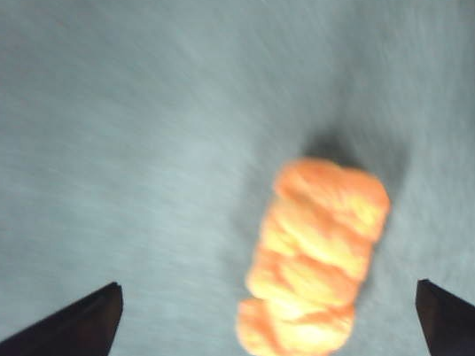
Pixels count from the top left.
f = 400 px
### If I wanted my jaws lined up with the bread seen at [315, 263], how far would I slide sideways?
right 22 mm

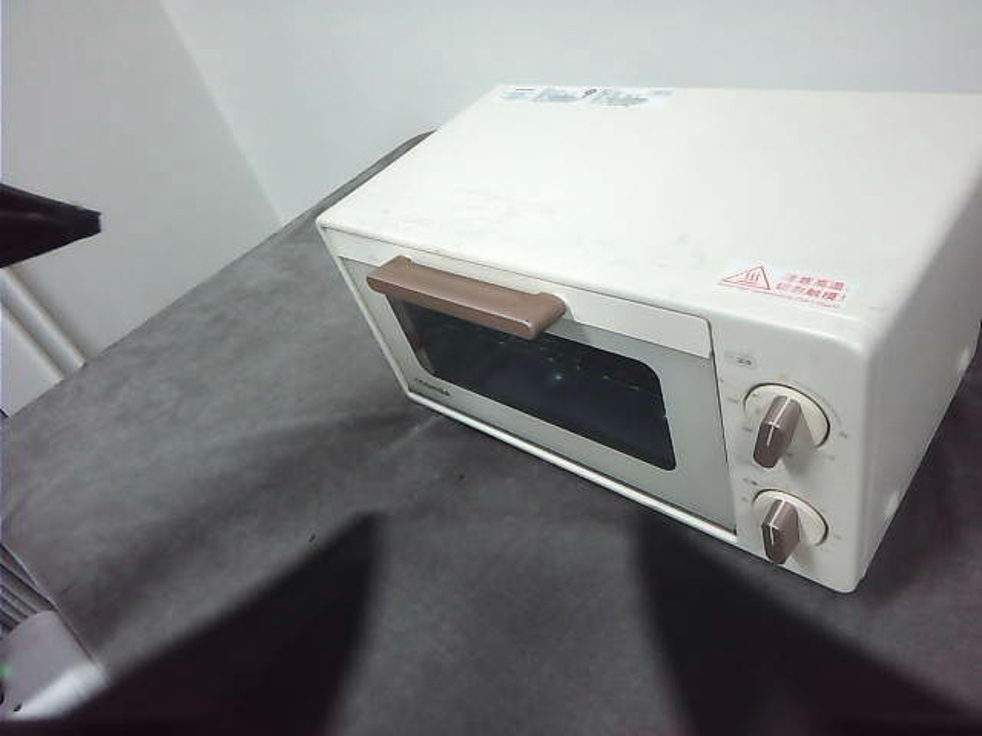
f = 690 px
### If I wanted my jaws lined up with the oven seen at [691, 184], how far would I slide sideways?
right 100 mm

